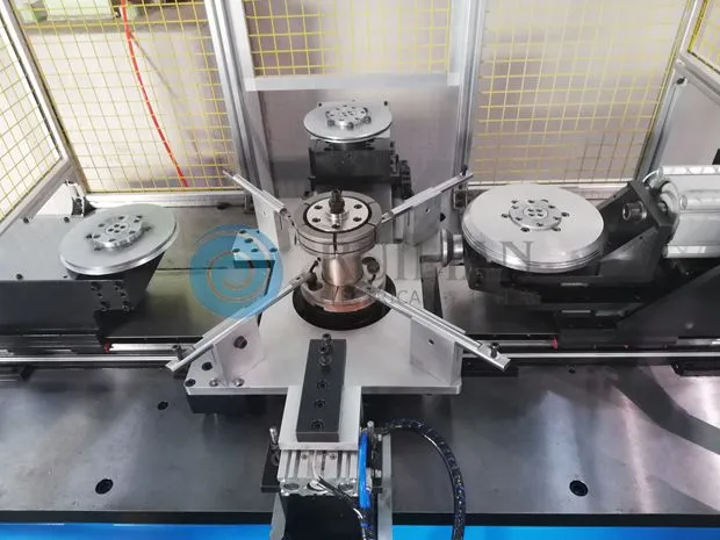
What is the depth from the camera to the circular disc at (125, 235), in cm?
108.8
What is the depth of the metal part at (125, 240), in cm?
108.8
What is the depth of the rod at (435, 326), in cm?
94.6
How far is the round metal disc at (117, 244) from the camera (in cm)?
108.8
